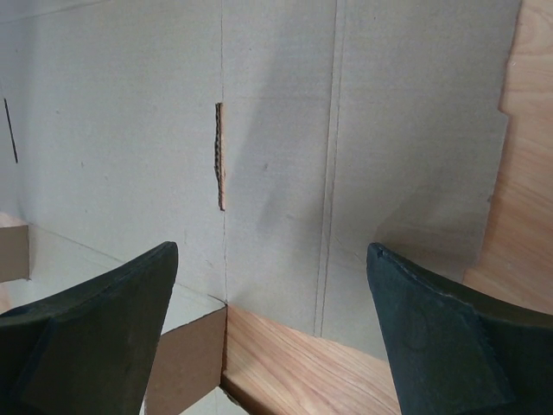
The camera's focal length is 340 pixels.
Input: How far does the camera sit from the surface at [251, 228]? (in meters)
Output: about 0.188 m
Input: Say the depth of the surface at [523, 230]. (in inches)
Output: about 4.8 in
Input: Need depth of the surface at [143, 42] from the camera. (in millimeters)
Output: about 200 mm
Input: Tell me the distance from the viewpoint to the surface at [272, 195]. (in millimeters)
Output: about 176 mm
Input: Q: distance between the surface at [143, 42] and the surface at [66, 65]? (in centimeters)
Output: about 9.0 cm
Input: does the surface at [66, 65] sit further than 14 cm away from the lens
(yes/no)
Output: yes
